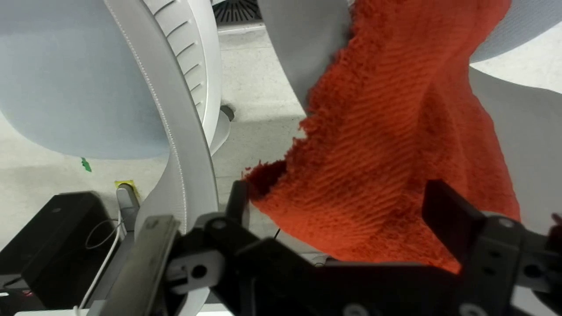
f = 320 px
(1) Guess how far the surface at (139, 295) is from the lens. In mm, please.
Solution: 78 millimetres.
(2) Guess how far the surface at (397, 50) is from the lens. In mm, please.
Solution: 161 millimetres.
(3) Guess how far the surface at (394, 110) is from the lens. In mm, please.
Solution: 161 millimetres.
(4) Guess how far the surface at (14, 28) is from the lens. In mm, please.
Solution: 615 millimetres.
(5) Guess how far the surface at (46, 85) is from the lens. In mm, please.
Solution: 669 millimetres.
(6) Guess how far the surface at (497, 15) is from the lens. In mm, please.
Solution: 238 millimetres.
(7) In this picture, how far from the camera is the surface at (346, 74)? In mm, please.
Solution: 145 millimetres.
